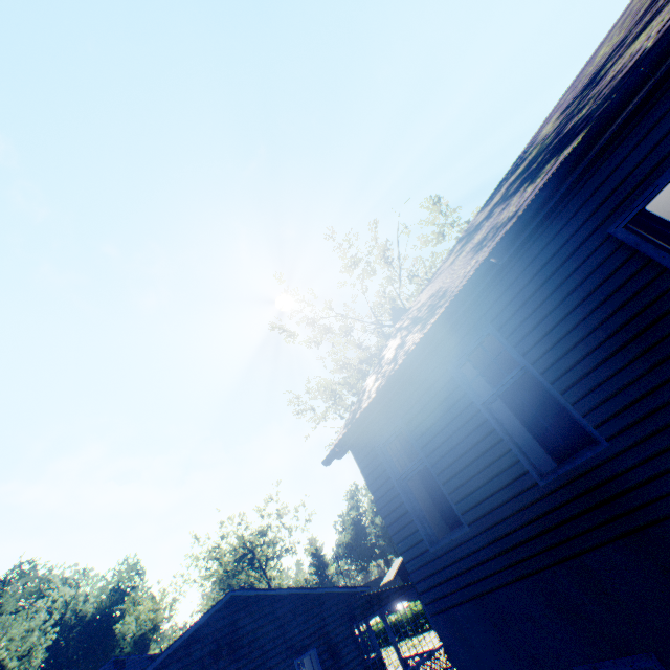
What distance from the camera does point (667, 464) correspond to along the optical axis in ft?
11.5

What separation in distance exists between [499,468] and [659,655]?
2.21 metres

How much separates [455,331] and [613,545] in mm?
3234

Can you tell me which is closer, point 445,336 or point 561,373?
point 561,373

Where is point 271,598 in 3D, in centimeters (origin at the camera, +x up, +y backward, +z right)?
(-1172, -1491, -282)

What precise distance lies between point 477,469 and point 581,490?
53.7 inches

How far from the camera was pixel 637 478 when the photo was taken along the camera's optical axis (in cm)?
368

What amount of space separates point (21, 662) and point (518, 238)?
5522cm

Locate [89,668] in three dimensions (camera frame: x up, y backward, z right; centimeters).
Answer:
(-6700, -6731, -4933)

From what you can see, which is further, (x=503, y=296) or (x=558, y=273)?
(x=503, y=296)

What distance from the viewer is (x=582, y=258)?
4129mm

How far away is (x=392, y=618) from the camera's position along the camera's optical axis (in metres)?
32.7

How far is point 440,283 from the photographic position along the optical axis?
8.41 metres

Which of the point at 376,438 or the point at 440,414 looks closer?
the point at 440,414

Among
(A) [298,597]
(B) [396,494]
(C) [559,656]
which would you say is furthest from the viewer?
(A) [298,597]

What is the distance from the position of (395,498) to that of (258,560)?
54.2 m

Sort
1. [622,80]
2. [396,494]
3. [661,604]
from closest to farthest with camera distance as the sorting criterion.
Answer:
[661,604] → [622,80] → [396,494]

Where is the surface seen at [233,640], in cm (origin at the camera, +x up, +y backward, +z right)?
(-1219, -1338, -404)

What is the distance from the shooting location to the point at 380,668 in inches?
599

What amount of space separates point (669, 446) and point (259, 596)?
16765mm

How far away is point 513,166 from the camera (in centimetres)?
953

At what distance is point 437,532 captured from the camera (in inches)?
272

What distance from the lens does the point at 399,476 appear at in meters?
6.48
